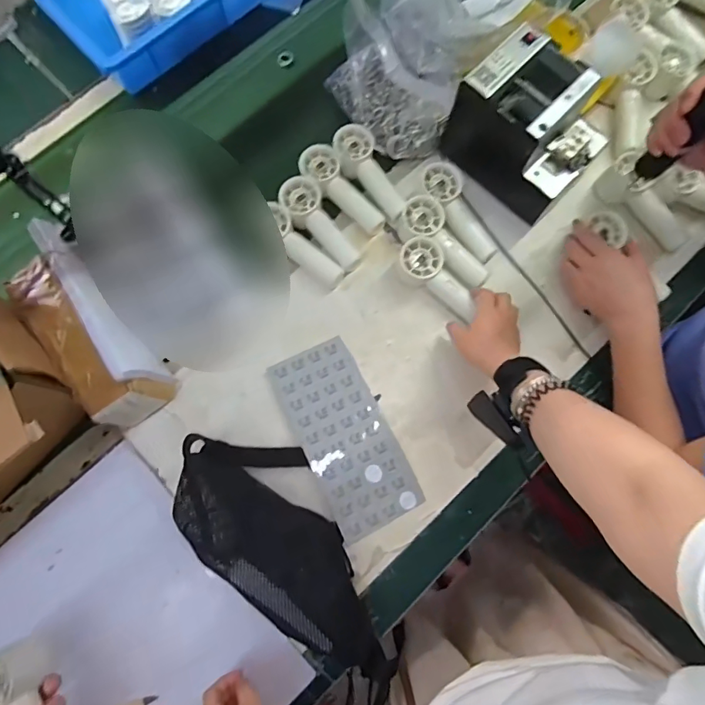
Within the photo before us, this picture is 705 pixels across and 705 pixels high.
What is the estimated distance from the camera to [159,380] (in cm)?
58.1

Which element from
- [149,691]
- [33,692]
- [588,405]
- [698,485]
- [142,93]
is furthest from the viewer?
[142,93]

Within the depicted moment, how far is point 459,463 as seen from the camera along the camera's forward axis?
1.985ft

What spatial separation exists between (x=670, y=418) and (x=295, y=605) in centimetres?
47.8

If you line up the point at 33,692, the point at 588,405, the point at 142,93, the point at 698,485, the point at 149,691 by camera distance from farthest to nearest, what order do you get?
the point at 142,93, the point at 149,691, the point at 33,692, the point at 588,405, the point at 698,485

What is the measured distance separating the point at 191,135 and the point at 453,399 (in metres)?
0.493

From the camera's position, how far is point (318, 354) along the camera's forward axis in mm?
639

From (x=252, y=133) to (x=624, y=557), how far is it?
0.947 meters

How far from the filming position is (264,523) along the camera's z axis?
0.537 m

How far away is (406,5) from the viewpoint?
0.635m

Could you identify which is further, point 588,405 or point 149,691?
point 149,691

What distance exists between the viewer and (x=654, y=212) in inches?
25.98

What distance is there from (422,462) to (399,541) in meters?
0.103

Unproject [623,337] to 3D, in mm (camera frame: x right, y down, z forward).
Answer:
(330, -18, 571)

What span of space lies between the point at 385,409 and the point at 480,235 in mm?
279

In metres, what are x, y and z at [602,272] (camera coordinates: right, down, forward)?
(0.313, -0.100, 0.586)

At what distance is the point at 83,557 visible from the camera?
0.579 metres

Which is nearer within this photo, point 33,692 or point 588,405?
point 588,405

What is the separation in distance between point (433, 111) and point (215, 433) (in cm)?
54.4

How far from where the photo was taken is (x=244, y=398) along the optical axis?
634 millimetres

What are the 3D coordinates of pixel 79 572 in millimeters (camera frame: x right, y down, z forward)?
(-335, 270, 574)

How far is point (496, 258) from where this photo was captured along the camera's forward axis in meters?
0.673

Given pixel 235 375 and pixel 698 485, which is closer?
pixel 698 485
